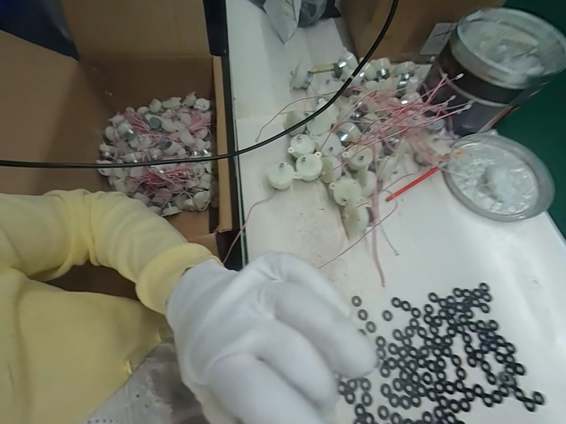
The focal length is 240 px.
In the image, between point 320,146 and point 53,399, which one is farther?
point 320,146

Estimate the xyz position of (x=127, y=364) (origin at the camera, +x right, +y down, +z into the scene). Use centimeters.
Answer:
(-14.0, 13.8, 21.9)

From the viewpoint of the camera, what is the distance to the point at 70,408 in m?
0.169

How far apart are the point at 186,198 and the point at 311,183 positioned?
32.5 centimetres

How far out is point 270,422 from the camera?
0.102 metres

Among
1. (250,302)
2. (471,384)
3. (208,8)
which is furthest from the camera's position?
(208,8)

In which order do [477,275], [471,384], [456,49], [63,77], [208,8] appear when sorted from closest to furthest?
[471,384] < [477,275] < [456,49] < [63,77] < [208,8]

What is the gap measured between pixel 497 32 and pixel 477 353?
41.2 cm

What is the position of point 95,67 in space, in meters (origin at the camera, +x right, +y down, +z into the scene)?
(-0.390, -0.301, 0.506)

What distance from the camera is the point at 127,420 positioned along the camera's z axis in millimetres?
198

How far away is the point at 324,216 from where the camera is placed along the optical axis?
0.302 metres

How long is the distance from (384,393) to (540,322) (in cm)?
18.8

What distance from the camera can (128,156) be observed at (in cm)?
49.1

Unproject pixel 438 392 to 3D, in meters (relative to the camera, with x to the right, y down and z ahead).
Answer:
(0.147, 0.171, 0.229)

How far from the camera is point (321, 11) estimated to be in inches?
17.02

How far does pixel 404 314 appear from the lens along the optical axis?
10.12 inches

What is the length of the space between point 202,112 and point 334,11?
34.7cm

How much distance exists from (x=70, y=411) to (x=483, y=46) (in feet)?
1.992

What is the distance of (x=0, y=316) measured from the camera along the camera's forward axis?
0.165 m

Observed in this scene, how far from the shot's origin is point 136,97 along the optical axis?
0.590 m

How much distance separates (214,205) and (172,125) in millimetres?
202

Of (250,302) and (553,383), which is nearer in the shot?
(250,302)

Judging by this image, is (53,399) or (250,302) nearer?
(250,302)
